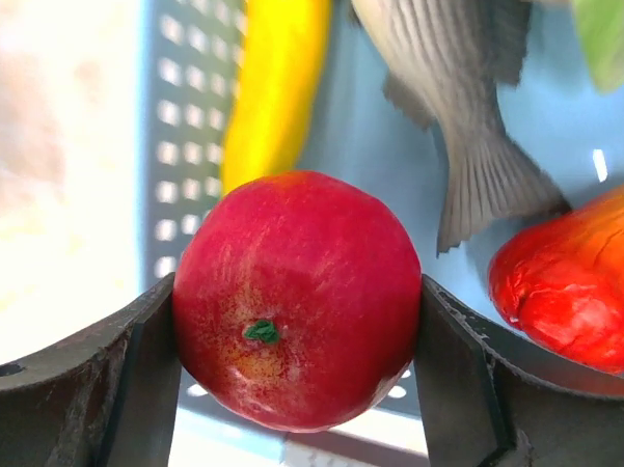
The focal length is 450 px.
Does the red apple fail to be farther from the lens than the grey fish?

yes

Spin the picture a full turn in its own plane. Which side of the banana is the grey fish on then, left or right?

right

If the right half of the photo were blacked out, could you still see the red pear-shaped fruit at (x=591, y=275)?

no

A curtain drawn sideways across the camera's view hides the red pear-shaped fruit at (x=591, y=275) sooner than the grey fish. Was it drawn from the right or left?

right

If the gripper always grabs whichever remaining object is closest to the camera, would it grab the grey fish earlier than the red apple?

no

